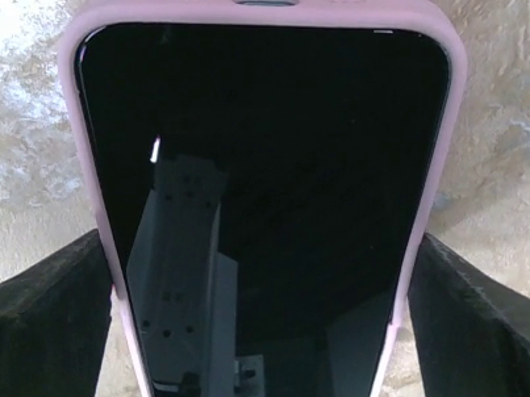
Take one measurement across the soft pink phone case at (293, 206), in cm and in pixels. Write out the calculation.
Physical size ≈ 7.5 cm
Edge pixels: (90, 201), (429, 211)
Size in pixels = √((429 − 90)² + (211 − 201)²) = 339 px
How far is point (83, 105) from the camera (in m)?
0.11
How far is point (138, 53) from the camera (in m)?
0.10
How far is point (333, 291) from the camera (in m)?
0.14
